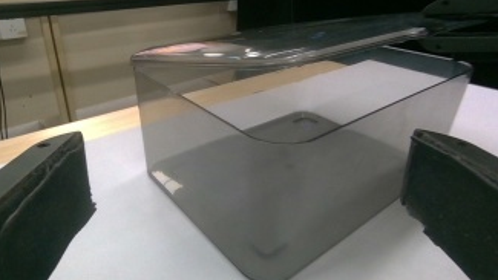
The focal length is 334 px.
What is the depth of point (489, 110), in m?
0.417
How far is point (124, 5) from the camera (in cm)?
105.7
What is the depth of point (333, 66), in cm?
37.0
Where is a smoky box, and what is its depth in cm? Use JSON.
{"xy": [284, 197], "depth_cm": 16.7}
